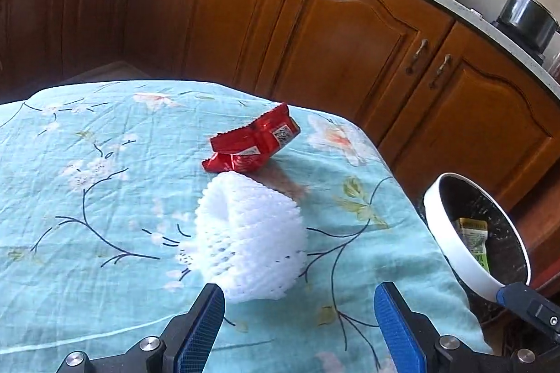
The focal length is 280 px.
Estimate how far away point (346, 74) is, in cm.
72.9
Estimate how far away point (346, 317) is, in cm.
20.3
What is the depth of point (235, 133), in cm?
21.2
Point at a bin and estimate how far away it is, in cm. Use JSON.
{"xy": [459, 244], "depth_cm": 27.3}
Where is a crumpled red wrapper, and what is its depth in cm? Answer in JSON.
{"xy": [251, 144], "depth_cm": 21.9}
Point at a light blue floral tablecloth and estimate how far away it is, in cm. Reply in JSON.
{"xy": [66, 198], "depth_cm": 17.5}
